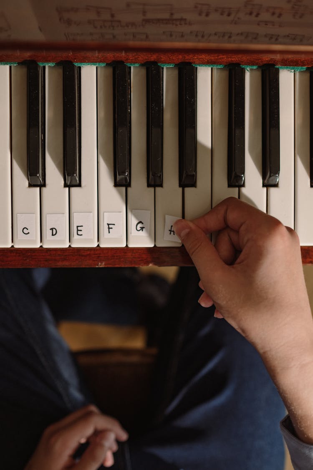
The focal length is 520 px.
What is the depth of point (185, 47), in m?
0.41
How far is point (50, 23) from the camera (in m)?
0.40
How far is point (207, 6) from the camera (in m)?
0.40
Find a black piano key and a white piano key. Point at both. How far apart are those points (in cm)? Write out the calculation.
Black piano key: at (71, 124), depth ≈ 40.9 cm
White piano key: at (19, 168), depth ≈ 41.8 cm
Gap across the image ≈ 5.5 cm
Depth gap = 41.8 - 40.9 = 0.9 cm
Total distance = √(gap across the image² + depth gap²) = √(5.5² + 0.9²) = 5.6 cm
